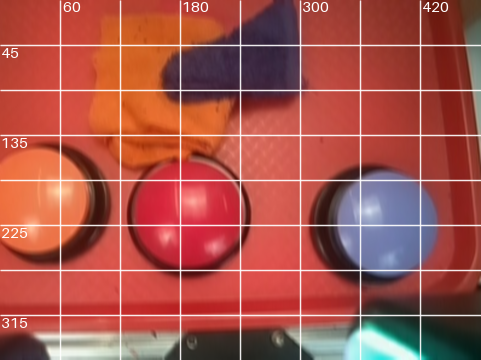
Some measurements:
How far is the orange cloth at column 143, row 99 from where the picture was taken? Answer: ~28.9 cm.
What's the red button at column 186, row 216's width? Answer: ~8.6 cm.
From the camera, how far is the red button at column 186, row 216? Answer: ~28.0 cm.
